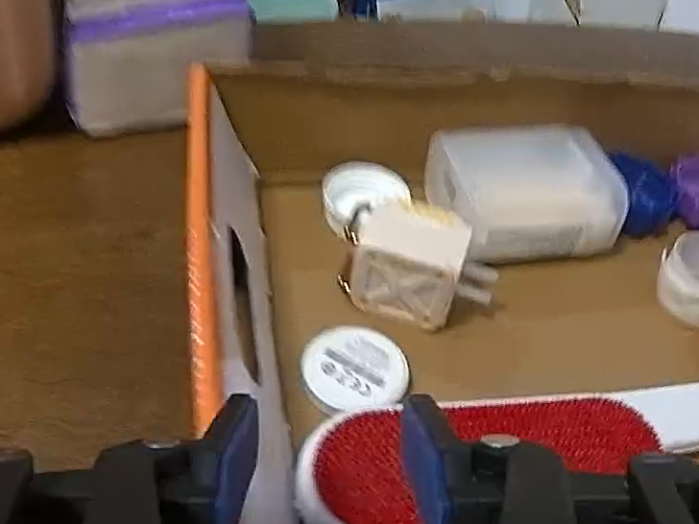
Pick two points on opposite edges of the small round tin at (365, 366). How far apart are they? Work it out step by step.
True span ≈ 4.1 cm
Edges: (301, 377), (406, 360)
Span in pixels = √((406 − 301)² + (377 − 360)²) = 106 px
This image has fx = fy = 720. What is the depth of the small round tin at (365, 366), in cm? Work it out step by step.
Distance from the camera = focal length × true span ÷ span in pixels = 720 × 4.1 ÷ 106 = 27.8 cm
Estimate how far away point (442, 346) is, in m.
0.29
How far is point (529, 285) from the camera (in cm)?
32.4
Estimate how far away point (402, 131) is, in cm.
34.5
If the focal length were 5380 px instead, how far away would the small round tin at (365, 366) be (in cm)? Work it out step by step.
Distance from the camera = focal length × true span ÷ span in pixels = 5380 × 4.1 ÷ 106 = 208.1 cm
